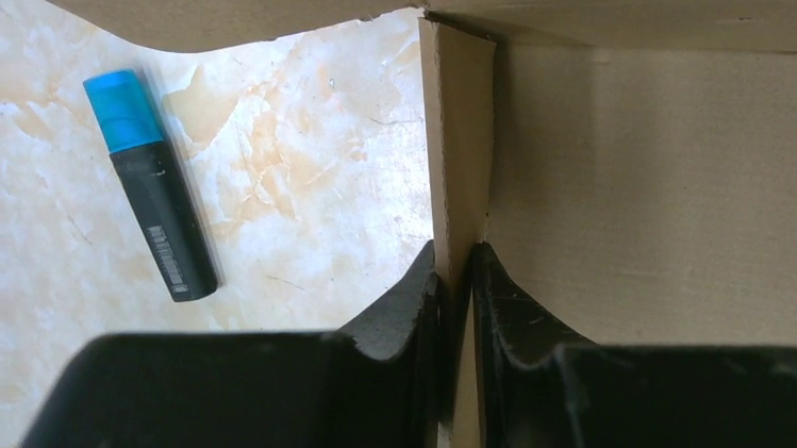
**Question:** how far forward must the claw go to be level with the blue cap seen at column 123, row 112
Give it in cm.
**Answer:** 7.0

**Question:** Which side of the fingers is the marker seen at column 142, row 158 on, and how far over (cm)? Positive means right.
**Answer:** -13.6

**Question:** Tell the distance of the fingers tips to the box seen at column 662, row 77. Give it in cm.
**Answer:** 8.1

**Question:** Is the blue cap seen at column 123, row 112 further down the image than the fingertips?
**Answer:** no

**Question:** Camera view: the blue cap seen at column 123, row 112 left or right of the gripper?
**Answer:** left

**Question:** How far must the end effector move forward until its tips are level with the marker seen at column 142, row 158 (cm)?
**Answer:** 5.6

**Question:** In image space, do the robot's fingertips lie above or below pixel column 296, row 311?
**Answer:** above

